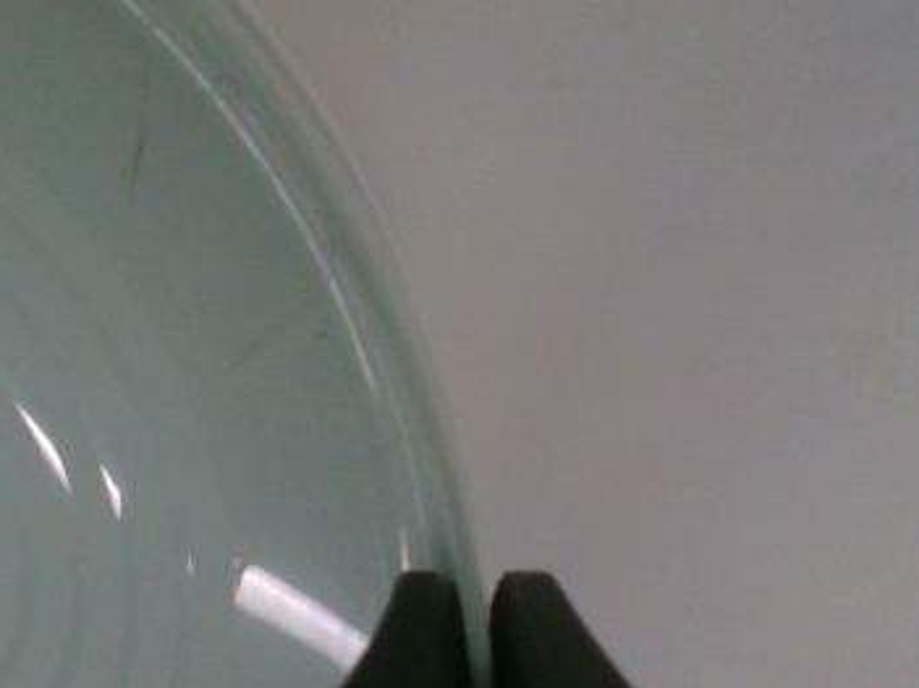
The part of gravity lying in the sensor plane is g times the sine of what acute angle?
15 degrees

